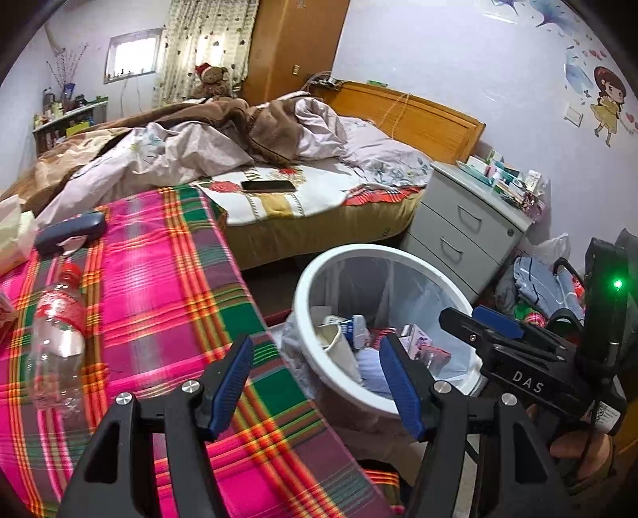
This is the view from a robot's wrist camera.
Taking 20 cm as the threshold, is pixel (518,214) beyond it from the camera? yes
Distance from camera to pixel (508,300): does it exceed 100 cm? no
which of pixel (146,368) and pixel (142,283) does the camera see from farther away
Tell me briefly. Pixel (142,283) is more distant.
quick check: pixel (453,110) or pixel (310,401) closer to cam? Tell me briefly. Pixel (310,401) is nearer the lens.
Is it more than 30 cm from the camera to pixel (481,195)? yes
